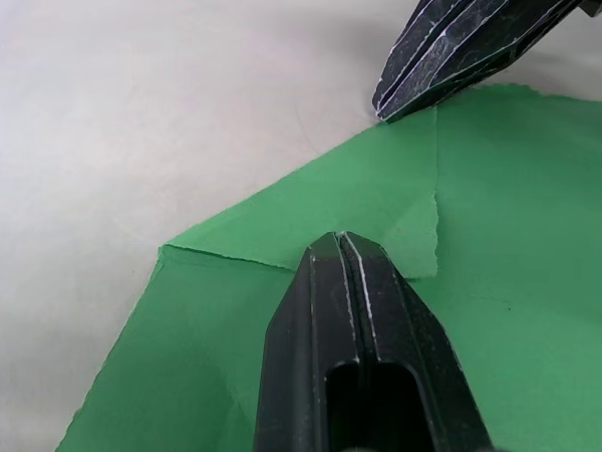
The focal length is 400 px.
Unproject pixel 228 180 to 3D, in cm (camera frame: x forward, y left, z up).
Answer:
(12.9, 2.4, 1.5)

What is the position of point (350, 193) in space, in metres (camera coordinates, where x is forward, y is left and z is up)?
(0.111, -0.014, 0.009)

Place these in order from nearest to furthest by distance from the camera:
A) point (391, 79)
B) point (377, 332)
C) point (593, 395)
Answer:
point (377, 332)
point (593, 395)
point (391, 79)

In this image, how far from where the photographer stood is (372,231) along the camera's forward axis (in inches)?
4.10

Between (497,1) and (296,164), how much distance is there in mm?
70

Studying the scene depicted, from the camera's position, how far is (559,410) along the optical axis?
0.08 meters

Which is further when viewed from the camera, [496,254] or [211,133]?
[211,133]

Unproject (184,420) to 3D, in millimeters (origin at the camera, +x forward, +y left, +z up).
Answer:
(79, 23, -39)

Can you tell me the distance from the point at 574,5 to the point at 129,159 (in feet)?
0.46

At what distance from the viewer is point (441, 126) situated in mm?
125

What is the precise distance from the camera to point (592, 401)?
0.08 metres

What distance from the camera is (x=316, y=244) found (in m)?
0.08

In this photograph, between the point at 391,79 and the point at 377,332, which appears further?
the point at 391,79

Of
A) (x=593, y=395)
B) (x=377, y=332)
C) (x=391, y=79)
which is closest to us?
(x=377, y=332)

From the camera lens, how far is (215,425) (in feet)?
0.26

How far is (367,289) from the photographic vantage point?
0.07 m

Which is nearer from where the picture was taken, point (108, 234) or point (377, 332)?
point (377, 332)

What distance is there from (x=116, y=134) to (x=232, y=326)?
3.73 inches

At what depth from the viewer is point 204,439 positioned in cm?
7.7

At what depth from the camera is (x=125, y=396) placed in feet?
0.28

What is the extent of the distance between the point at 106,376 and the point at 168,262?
29 mm

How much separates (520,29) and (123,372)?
12.4 centimetres

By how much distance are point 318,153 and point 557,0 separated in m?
0.07
